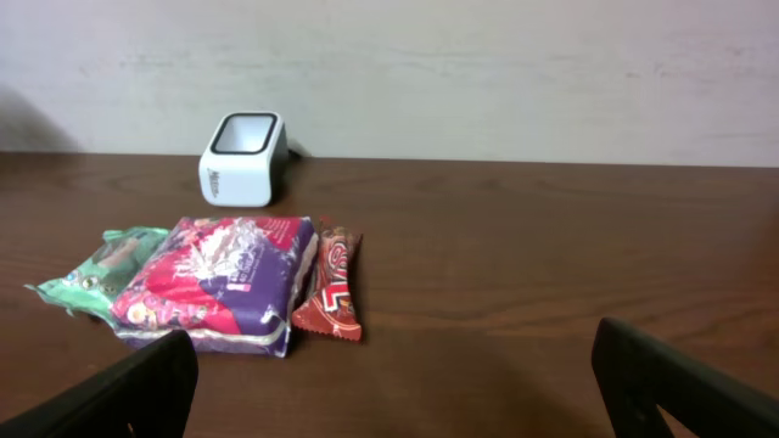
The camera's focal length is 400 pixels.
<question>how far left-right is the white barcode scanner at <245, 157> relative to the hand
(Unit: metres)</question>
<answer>left 0.167 metres</answer>
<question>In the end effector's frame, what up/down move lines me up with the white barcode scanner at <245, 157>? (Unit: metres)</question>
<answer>down 0.056 metres</answer>
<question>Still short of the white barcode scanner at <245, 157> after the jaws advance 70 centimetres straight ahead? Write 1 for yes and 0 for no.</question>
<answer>0</answer>
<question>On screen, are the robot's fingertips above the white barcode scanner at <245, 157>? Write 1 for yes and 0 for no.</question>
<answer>0</answer>
